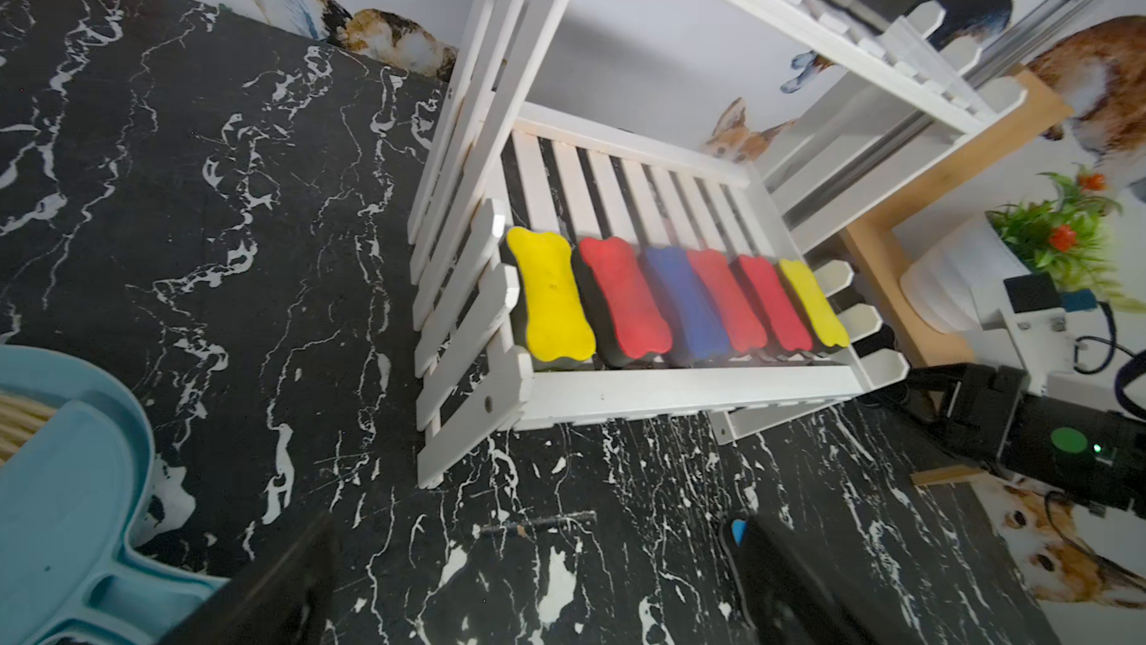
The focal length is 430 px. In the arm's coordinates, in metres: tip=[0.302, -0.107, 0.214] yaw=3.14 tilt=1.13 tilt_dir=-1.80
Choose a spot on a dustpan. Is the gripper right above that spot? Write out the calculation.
Dustpan: at (51, 576)
Spot straight below the gripper: (390, 582)
Error right in the picture ≈ -0.144 m
Error up in the picture ≈ -0.001 m
Picture right, in the arm's axes = (cos(yaw), sin(yaw)) = (cos(3.14), sin(3.14)) = (-1.000, 0.002)
Picture up, in the arm's axes = (-sin(yaw), cos(yaw)) = (-0.002, -1.000)
Move = error right * picture right + error up * picture up = -0.144 * (-1.000, 0.002) + (-0.001) * (-0.002, -1.000) = (0.144, 0.001) m
New position = tip + move = (0.302, -0.107) + (0.144, 0.001) = (0.446, -0.106) m
Length of the move = sqrt(0.144^2 + 0.001^2) = 0.144 m
Lined up (within 0.02 m)? 0.144 >= 0.02, so no
